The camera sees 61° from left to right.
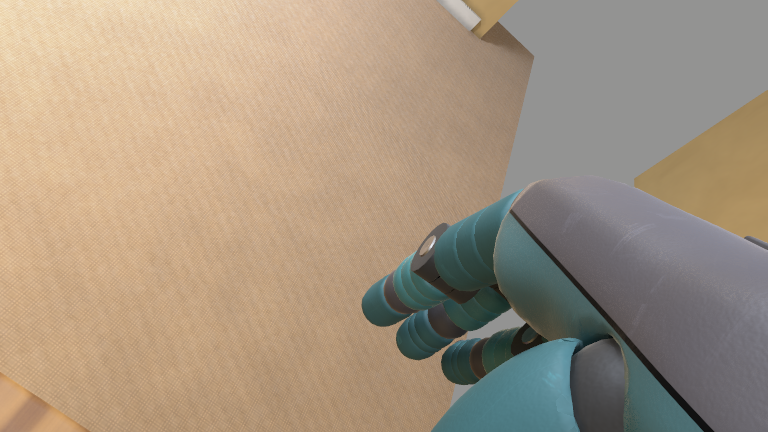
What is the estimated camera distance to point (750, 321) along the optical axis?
65 millimetres

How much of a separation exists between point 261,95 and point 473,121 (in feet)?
4.35

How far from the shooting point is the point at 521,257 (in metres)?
0.11

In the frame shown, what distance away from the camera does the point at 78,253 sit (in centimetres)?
167.3

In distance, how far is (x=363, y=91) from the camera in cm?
291.1

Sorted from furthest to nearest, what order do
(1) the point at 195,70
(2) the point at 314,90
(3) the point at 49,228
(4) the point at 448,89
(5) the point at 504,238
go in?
(4) the point at 448,89 > (2) the point at 314,90 > (1) the point at 195,70 > (3) the point at 49,228 > (5) the point at 504,238

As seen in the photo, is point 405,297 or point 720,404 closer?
point 720,404

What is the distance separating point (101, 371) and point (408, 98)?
1.99 m

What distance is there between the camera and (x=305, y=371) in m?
1.91

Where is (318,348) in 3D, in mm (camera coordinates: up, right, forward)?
(-401, -198, 1986)

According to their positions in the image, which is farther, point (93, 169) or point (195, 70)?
point (195, 70)

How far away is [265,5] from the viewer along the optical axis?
2.80 metres

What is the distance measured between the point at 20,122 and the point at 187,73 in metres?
0.64

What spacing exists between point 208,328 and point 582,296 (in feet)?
5.89

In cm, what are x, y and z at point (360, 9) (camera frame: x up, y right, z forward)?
(104.0, -11.8, 330.2)

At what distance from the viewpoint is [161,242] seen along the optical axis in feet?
6.05

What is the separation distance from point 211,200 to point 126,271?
1.285 feet

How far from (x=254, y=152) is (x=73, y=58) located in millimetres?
625

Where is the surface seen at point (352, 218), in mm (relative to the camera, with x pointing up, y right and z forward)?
(-9, -116, 2404)

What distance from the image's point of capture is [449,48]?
145.89 inches

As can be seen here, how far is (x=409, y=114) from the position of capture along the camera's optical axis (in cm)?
304.9

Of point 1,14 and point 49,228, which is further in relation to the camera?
point 1,14

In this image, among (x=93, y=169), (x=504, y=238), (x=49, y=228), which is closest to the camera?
(x=504, y=238)
